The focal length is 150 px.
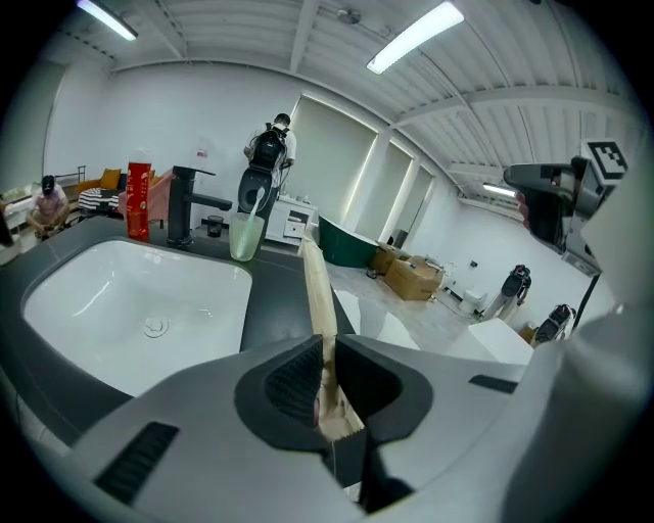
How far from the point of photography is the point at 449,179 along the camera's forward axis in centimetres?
315.3

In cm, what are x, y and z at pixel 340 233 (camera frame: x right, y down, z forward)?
(17.5, -41.8, 229.2)

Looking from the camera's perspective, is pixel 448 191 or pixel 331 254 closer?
pixel 331 254

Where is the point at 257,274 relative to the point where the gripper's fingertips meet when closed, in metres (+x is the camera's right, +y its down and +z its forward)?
(-0.167, -0.024, 0.212)

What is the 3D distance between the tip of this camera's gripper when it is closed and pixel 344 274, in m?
2.310

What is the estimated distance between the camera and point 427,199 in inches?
130.14

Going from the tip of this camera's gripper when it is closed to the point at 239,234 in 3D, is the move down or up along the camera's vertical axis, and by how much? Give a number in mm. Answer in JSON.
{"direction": "up", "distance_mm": 112}

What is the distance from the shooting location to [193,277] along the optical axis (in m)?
0.241

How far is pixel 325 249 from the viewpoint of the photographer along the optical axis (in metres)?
2.555

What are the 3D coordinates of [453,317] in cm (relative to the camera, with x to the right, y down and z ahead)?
(235.2, 106.6, 237.5)

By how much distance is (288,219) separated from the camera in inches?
84.02

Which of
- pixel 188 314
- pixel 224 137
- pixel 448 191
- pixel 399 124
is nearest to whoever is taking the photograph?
pixel 188 314

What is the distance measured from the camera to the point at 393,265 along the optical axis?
2.554 meters

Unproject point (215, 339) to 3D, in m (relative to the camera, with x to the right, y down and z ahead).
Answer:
(-0.155, 0.107, 0.169)

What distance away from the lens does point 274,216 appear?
204.2cm

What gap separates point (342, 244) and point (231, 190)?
197.0cm

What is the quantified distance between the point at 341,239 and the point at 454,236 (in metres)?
3.870

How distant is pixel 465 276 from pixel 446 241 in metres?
1.199

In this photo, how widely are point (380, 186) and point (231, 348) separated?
3.447 m

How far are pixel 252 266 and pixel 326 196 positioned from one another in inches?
108.89

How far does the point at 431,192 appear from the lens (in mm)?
3214

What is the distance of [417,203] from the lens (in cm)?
337.8

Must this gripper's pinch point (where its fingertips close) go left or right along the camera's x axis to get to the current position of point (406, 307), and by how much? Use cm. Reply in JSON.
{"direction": "right", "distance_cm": 113.8}

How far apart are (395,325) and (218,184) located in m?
2.918

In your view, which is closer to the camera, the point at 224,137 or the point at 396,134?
the point at 224,137

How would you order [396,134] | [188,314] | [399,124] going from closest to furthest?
[188,314] → [399,124] → [396,134]
